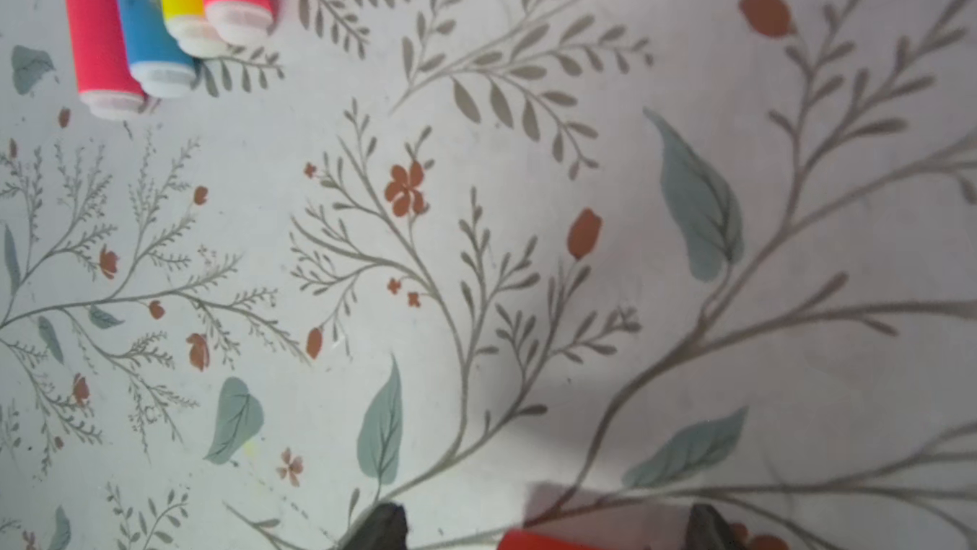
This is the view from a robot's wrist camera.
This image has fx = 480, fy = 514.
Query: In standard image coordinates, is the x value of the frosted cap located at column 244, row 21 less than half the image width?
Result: yes
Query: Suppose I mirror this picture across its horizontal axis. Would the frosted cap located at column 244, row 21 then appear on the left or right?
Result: left
